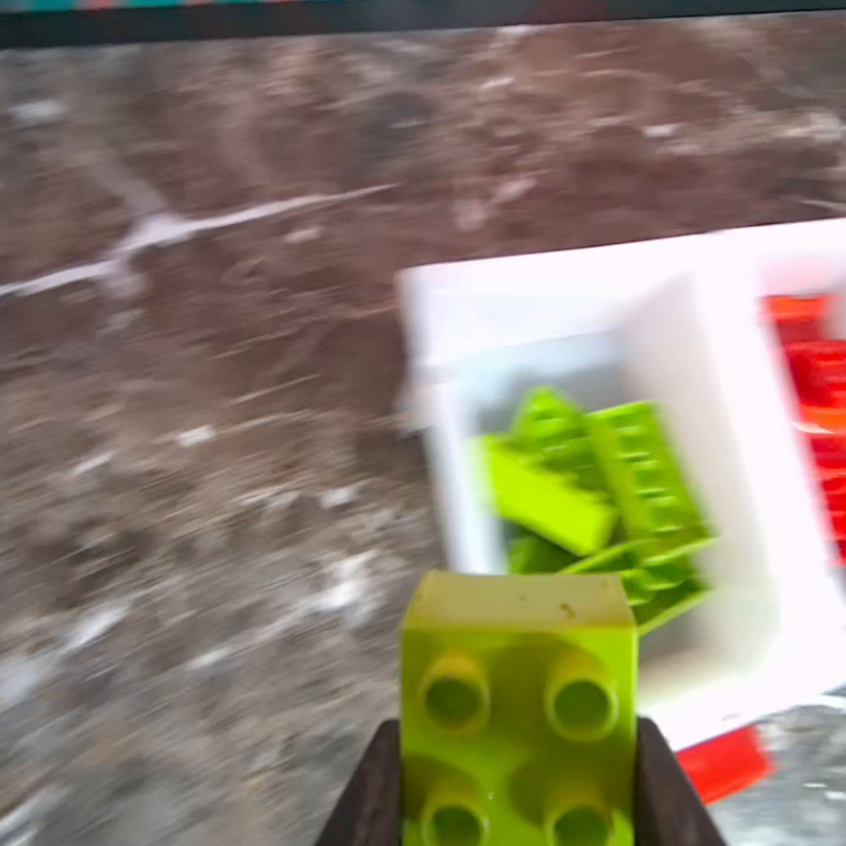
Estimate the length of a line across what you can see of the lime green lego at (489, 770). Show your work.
Physical size ~ 2.9 cm
Endpoints: (403, 769), (632, 772)
Size in pixels = sqrt((632 - 403)**2 + (772 - 769)**2) = 229 px
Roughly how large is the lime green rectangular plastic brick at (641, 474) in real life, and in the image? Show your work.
Physical size ~ 6.5 cm
Endpoints: (611, 409), (680, 555)
Size in pixels = sqrt((680 - 611)**2 + (555 - 409)**2) = 161 px
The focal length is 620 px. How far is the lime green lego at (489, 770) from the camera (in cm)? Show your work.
Distance from the camera = focal length * physical size / size in pixels = 620 * 2.9 / 229 = 7.9 cm
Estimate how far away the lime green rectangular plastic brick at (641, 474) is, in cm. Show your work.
Distance from the camera = focal length * physical size / size in pixels = 620 * 6.5 / 161 = 25.0 cm
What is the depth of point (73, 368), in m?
0.243
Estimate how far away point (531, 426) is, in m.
0.269
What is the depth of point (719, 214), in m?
0.342
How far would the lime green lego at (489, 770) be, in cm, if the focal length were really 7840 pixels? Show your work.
Distance from the camera = focal length * physical size / size in pixels = 7840 * 2.9 / 229 = 99.3 cm
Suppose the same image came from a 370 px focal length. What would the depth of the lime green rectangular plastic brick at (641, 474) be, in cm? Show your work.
Distance from the camera = focal length * physical size / size in pixels = 370 * 6.5 / 161 = 14.9 cm
